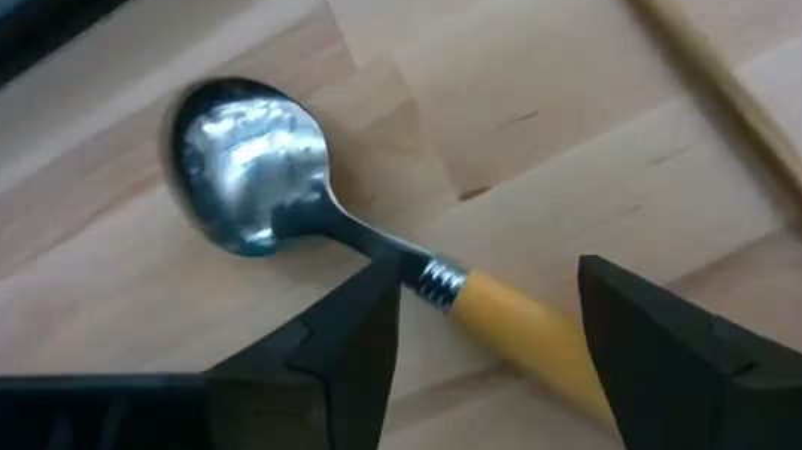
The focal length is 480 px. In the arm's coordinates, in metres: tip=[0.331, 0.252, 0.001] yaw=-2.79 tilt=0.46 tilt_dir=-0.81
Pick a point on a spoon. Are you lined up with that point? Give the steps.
Spoon: pixel (245, 151)
Spot straight below the gripper: (492, 273)
Offset right in the picture ~ -0.059 m
Offset up in the picture ~ 0.029 m
Picture right, in the arm's axes = (cos(yaw), sin(yaw)) = (cos(-2.79), sin(-2.79)) = (-0.939, -0.344)
Picture up, in the arm's axes = (-sin(yaw), cos(yaw)) = (0.344, -0.939)
Move = offset right * picture right + offset up * picture up = -0.059 * (-0.939, -0.344) + 0.029 * (0.344, -0.939) = (0.065, -0.007) m
Target = tip + move = (0.331, 0.252) + (0.065, -0.007) = (0.396, 0.245) m
Length of the move = sqrt(0.065**2 + (-0.007)**2) = 0.065 m
Lined up (within 0.02 m)? 0.065 >= 0.02, so no
